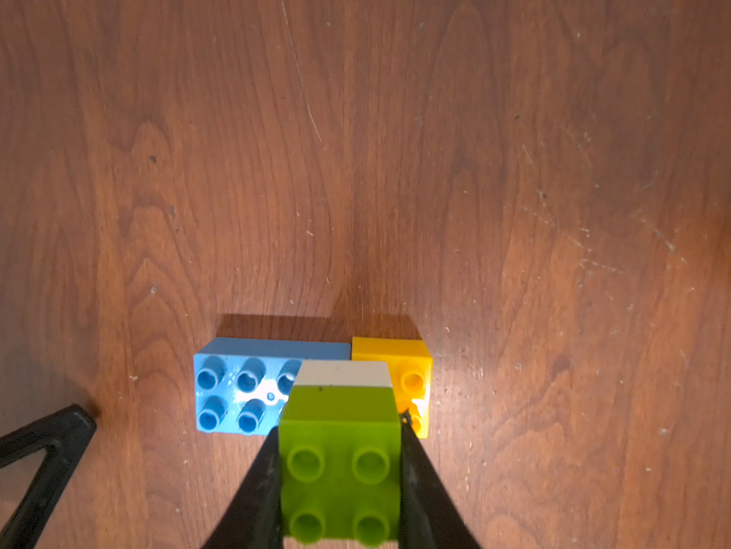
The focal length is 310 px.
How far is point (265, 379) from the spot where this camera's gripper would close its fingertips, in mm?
44

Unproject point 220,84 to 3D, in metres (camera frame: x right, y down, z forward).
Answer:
(-0.059, -0.072, 0.121)

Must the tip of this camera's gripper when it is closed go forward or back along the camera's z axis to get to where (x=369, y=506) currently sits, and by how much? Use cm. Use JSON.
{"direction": "back", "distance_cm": 2.9}

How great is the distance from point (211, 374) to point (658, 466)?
0.20 meters

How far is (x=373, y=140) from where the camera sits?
0.13 m

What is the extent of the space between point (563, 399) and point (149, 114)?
0.697 ft

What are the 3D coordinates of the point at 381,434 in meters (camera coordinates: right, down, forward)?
(0.003, 0.032, 0.067)

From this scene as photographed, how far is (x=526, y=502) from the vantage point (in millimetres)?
150

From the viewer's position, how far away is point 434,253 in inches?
5.24

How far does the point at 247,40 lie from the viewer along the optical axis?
11.9cm

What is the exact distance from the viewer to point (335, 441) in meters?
0.07

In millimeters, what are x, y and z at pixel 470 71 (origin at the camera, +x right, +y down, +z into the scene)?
(41, -75, 124)

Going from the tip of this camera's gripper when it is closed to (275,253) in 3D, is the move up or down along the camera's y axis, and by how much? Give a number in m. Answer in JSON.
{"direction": "up", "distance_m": 0.058}

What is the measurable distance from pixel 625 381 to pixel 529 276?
0.206 feet

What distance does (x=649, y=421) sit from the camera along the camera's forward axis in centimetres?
14.6

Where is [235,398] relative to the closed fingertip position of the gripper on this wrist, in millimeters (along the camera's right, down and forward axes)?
(-47, -4, 24)

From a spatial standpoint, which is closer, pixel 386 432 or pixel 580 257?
pixel 386 432

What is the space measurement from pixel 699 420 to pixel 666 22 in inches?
6.16

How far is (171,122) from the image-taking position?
4.81 inches

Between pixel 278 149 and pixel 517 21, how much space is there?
0.10 m

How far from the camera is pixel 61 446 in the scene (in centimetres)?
12.4

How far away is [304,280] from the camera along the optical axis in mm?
133

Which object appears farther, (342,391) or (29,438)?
(29,438)

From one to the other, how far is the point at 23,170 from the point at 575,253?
0.778 ft

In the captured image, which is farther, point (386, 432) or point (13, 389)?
point (13, 389)
